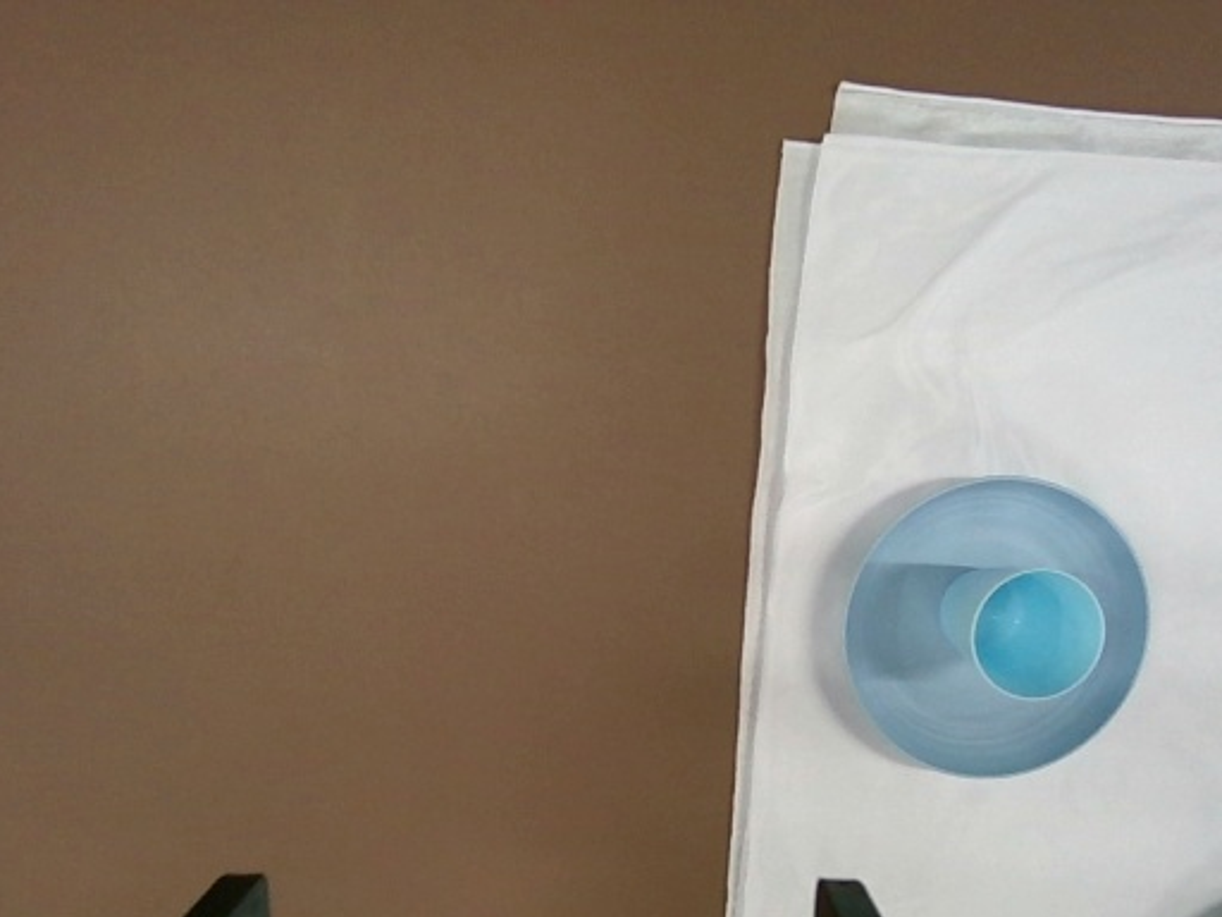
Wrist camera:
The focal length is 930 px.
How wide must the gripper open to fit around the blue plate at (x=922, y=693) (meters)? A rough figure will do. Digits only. 0.20
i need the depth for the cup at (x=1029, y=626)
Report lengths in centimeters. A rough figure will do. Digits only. 57
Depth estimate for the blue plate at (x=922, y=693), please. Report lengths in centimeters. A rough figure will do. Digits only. 61
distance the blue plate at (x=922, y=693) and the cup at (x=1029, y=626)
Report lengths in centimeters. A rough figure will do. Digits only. 8
